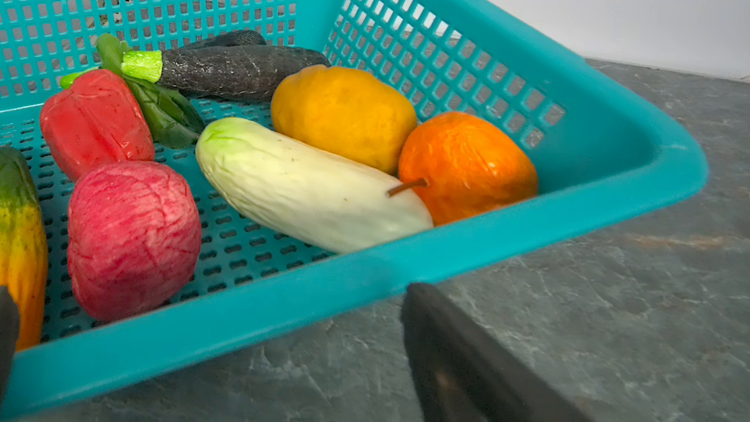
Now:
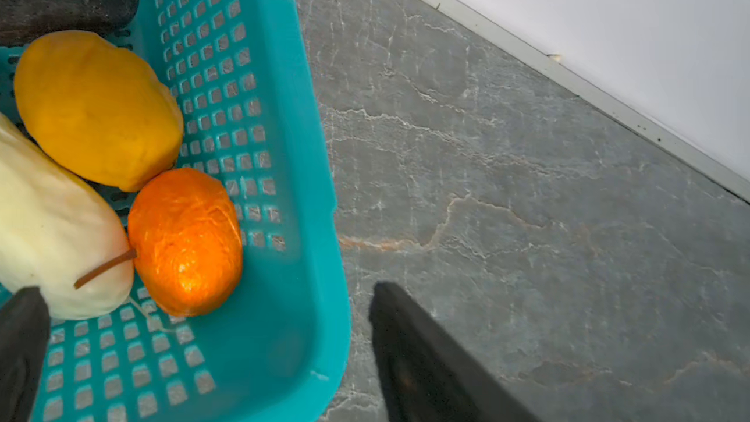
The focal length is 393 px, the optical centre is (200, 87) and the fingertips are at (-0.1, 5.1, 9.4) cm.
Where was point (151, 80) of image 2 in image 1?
[376, 80]
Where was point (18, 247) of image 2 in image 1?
[326, 181]
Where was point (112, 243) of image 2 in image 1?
[399, 180]
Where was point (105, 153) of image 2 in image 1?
[364, 120]
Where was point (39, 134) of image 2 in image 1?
[308, 123]
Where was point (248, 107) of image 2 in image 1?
[475, 64]
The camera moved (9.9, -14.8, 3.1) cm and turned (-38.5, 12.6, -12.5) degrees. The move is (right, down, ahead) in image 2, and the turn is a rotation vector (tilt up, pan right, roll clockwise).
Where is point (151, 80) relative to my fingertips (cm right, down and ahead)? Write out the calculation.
Same point in image 1: (376, 80)
Lens distortion: small
Corrected for the turn = (376, 80) rotated by (38.5, -12.6, 12.5) degrees = (336, -180)
Parallax in y = -180 - 80 = -260 px
Pixels from centre = -180 - 87 = -267 px
Depth = (focal length × move down - pixels from centre × move ahead) / parallax = (393 × (-14.8) - (-267) × 3.1) / (-260) = (-5816.4 - (-827.7)) / (-260) = -4988.7 / (-260) = 19.2 cm
Right of the camera = (x - centre x) × depth / focal length = (151 - 200) × 19.2 / 393 = -2.4 cm
Down from the camera = (y - centre y) × depth / focal length = (80 - 87) × 19.2 / 393 = -0.3 cm
Offset = (right, down, depth) - fingertips = (-2.4, -0.3, 19.2) - (-0.1, 5.1, 9.4) = (-2.3, -5.4, 9.8) cm
Between the fingers? no
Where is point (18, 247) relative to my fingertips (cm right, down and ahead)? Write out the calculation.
Same point in image 1: (326, 181)
Lens distortion: small
Corrected for the turn = (326, 181) rotated by (38.5, -12.6, 12.5) degrees = (244, -77)
Parallax in y = -77 - 247 = -324 px
Pixels from centre = -77 - 87 = -164 px
Depth = (focal length × move down - pixels from centre × move ahead) / parallax = (393 × (-14.8) - (-164) × 3.1) / (-324) = (-5816.4 - (-508.4)) / (-324) = -5308 / (-324) = 16.4 cm
Right of the camera ≈ -7.6 cm
Down from the camera ≈ 6.3 cm
Offset = (right, down, depth) - fingertips = (-7.6, 6.3, 16.4) - (-0.1, 5.1, 9.4) = (-7.5, 1.2, 7.0) cm
Between the fingers? no
